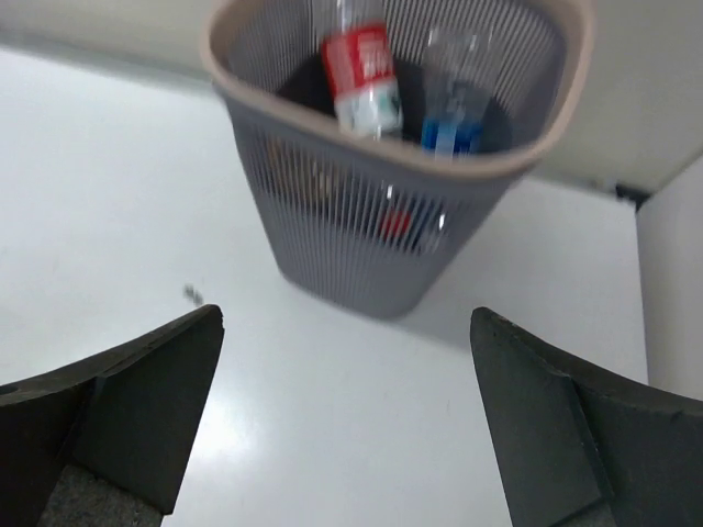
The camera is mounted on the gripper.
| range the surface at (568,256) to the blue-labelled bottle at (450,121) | 29.6 centimetres |
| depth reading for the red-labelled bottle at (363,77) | 37.1 centimetres |
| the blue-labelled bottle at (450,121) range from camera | 40.3 centimetres |
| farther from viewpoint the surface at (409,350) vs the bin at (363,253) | the surface at (409,350) |
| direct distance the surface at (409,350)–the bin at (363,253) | 19.0 centimetres |
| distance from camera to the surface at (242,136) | 30.0 centimetres |
